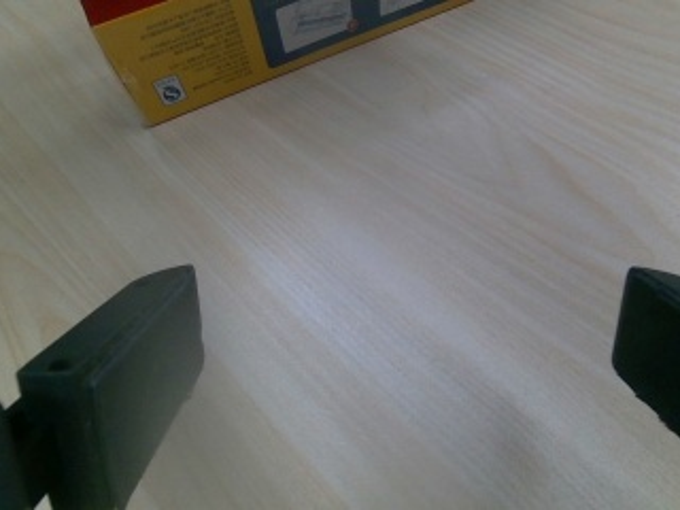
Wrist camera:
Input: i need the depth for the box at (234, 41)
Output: It's about 21 cm away.
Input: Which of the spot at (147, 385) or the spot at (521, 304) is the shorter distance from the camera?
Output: The nearer one is the spot at (147, 385).
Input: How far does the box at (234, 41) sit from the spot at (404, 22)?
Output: Roughly 9 cm.
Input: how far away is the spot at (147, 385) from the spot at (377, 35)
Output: My estimate is 21 cm.
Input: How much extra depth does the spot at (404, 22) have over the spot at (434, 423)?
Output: 10 cm, approximately.
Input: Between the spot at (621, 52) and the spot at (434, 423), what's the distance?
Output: Roughly 20 cm.
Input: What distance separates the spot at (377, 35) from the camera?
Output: I'd estimate 23 cm.
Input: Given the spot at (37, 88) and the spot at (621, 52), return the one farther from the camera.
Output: The spot at (37, 88).
